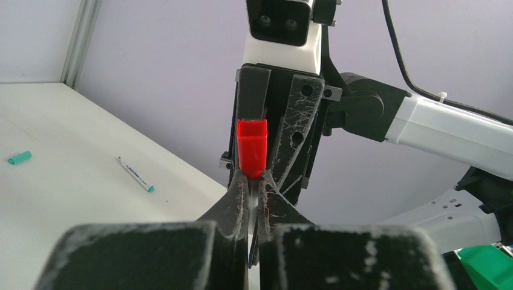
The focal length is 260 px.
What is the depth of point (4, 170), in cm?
39.1
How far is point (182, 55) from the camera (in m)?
0.670
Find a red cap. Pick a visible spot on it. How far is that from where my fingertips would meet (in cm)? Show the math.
Where the fingertips would meet: pixel (255, 177), depth ~ 14.9 cm
Red cap: pixel (251, 148), depth ~ 11.5 cm
Ahead = object depth - fingertip depth = 11.5 - 14.9 = -3.4 cm
Right of the fingertips ~ -0.1 cm
Down from the fingertips ~ -1.7 cm
Distance = sqrt(ahead**2 + right**2 + down**2) = sqrt((-3.4)**2 + (-0.1)**2 + (-1.7)**2) = 3.8 cm
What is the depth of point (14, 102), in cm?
53.3
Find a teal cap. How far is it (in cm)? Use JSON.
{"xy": [19, 157], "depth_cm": 41.6}
